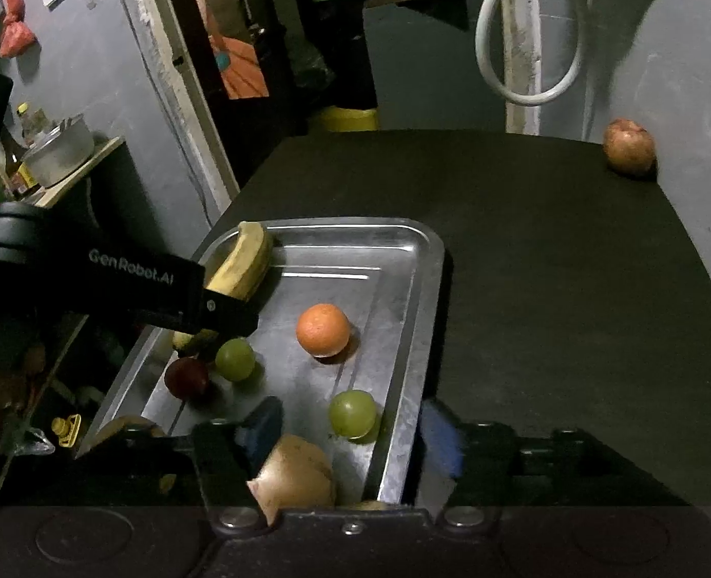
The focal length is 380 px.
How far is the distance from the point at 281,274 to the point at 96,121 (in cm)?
94.6

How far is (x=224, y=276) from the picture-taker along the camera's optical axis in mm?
272

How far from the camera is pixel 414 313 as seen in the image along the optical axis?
0.831ft

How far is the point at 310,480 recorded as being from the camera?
15.3 cm

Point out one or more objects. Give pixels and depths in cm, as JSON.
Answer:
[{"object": "tan fruit", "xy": [297, 476], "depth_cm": 15.1}, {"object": "reddish-brown apple", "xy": [629, 146], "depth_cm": 31.0}, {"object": "metal tray", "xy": [425, 289], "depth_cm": 25.2}, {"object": "banana", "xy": [243, 268], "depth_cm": 27.9}, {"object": "dark red fruit", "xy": [187, 377], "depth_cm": 22.5}]

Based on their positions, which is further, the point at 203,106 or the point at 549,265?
the point at 203,106

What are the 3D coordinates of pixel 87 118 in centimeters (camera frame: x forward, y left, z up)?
(81.0, 74.6, 49.6)

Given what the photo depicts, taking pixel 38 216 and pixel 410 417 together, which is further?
pixel 410 417

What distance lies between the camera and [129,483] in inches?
2.30

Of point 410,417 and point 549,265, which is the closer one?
point 410,417

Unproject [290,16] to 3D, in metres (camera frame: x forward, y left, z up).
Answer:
(1.475, 0.303, 1.303)

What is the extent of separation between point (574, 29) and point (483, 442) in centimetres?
70.3

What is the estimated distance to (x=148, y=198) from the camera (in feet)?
3.251

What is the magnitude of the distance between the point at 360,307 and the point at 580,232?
0.203 meters

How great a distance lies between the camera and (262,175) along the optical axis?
451 mm

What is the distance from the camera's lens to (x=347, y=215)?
35.8 centimetres

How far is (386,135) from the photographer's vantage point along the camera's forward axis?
47.2 cm

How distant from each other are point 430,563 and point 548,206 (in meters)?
0.346
